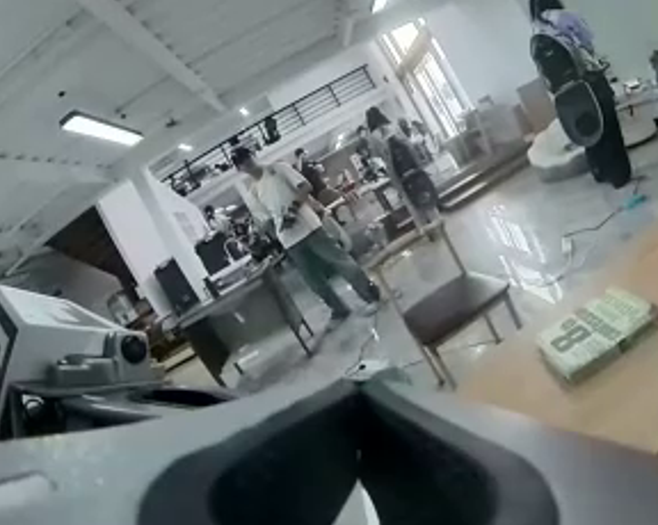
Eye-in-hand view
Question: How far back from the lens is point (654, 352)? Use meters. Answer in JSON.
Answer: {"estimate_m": 0.52}

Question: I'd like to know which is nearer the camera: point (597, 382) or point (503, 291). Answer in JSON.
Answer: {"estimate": "point (597, 382)"}

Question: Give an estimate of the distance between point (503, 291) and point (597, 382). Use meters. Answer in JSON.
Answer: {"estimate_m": 0.66}

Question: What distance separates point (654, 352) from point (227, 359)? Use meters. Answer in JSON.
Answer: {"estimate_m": 2.88}

